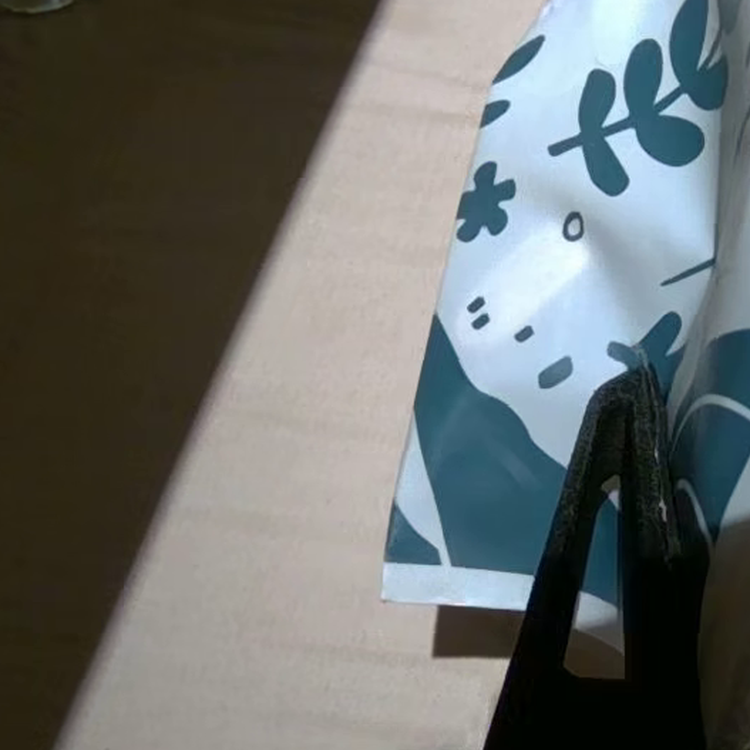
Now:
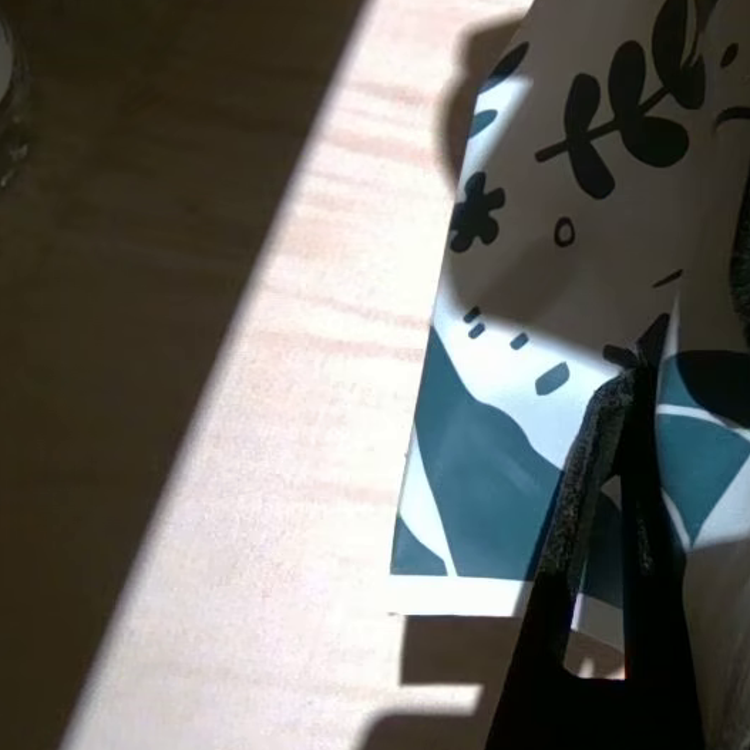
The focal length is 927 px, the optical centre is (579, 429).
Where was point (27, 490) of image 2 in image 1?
[143, 250]
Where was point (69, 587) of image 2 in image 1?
[179, 340]
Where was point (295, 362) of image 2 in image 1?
[401, 133]
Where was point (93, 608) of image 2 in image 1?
[202, 360]
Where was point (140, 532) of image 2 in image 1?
[247, 292]
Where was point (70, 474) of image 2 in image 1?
[183, 237]
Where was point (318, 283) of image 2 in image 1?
[425, 58]
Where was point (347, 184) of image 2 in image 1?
out of view
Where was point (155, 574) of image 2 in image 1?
[261, 330]
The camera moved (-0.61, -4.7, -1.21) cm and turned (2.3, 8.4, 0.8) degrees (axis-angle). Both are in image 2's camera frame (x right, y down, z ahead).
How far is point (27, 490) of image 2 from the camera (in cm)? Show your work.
In image 1: (143, 250)
Lens distortion: small
With the camera's turn undone = (143, 250) rotated by (-2.3, -8.4, -0.8) degrees = (-35, 282)
Disparity in y = 282 − 490 = -208 px
Pixels from centre = 282 − 429 = -147 px
Depth = (focal length × move down − pixels from centre × move ahead) ÷ disparity = (927 × (-4.7) − (-147) × (-1.21)) ÷ (-208) = (-4356.9 − 177.87) ÷ (-208) = -4534.77 ÷ (-208) = 21.8 cm
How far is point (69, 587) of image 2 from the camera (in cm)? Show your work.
In image 1: (179, 340)
Lens distortion: small
With the camera's turn undone = (179, 340) rotated by (-2.3, -8.4, -0.8) degrees = (6, 379)
Disparity in y = 379 − 587 = -208 px
Pixels from centre = 379 − 429 = -50 px
Depth = (focal length × move down − pixels from centre × move ahead) ÷ disparity = (927 × (-4.7) − (-50) × (-1.21)) ÷ (-208) = (-4356.9 − 60.5) ÷ (-208) = -4417.4 ÷ (-208) = 21.2 cm
